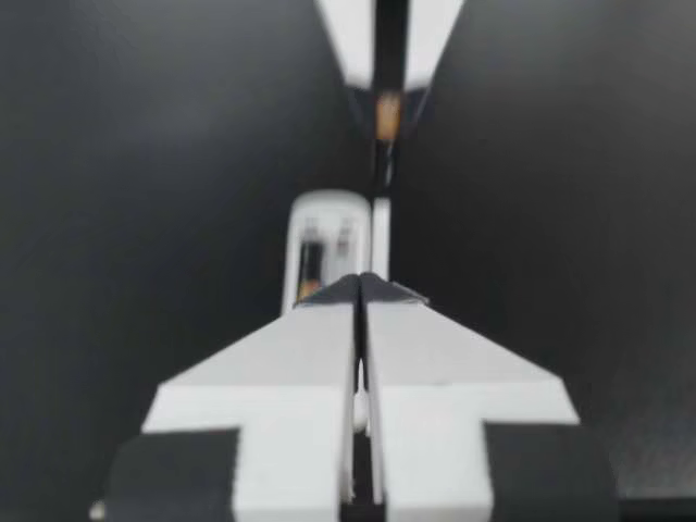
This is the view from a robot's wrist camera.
Q: At what distance from the camera does the point at <159, 287> appear? (Unit: millimetres) A rough figure will do.
A: 399
Q: How far into the scene is the point at <294, 103>, counting from the camera? (Unit: millimetres) A rough figure will do.
A: 484
Q: Pick the nearer of the point at <506, 209> and the point at <557, 365>.
A: point at <557, 365>
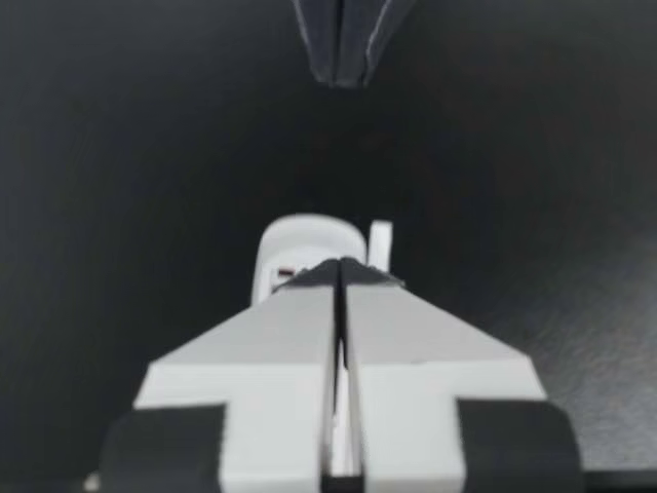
Q: At what distance from the camera does the point at <598, 64> appear? (Unit: millimetres) A rough figure will do.
A: 333
Q: How far into the scene is the point at <297, 100>, counting from the camera? (Unit: millimetres) A rough figure will do.
A: 319
